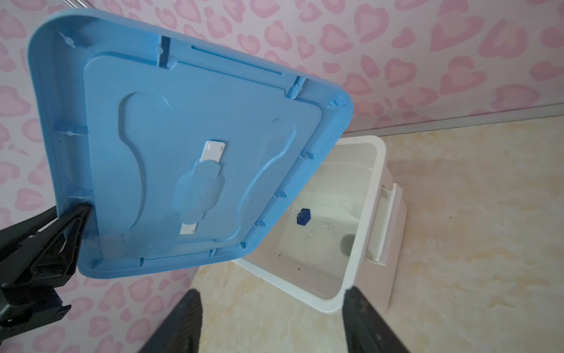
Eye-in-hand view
point (118, 283) camera distance (millimetres): 730
point (79, 332) distance to camera (millimetres): 670
depth of point (482, 101) (millimetres): 452
lens-to-point (246, 95) distance (millimetres): 194
point (463, 210) vs point (44, 60) depth delta (millimetres): 275
lens-to-point (547, 75) distance (millimetres): 376
